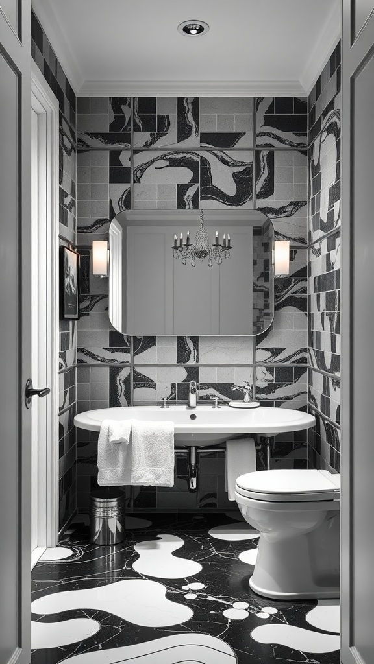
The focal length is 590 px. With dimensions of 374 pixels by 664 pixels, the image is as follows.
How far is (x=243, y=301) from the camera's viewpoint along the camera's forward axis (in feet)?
13.0

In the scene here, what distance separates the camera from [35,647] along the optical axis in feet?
7.30

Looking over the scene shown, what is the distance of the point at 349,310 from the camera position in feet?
5.75

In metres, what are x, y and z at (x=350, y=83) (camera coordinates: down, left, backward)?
(-0.73, -0.48, -1.73)

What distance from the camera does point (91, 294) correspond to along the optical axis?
3.98 meters

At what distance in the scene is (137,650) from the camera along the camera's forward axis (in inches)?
86.1

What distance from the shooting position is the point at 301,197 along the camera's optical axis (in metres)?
3.98

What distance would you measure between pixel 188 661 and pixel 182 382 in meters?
2.06

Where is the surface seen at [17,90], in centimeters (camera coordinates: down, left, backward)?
(-70, 49, -171)

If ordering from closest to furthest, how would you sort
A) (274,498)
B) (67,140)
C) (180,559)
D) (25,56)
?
(25,56) < (274,498) < (180,559) < (67,140)

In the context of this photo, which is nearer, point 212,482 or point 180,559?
point 180,559

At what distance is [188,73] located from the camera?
12.3 ft

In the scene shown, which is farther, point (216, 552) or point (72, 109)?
point (72, 109)

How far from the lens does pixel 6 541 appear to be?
1.60 metres

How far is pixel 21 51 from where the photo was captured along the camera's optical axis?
173 cm

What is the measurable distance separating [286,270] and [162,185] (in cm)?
101

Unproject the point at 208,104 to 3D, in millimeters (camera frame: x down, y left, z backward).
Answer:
(-1533, -142, -3957)

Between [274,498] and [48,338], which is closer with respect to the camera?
[274,498]

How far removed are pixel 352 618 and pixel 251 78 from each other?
3267 millimetres

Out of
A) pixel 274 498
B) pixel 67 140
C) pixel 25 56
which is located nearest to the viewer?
pixel 25 56

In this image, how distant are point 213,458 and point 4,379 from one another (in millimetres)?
2573

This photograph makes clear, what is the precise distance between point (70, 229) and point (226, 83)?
1.41 metres

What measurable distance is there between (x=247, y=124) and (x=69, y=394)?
2.15 metres
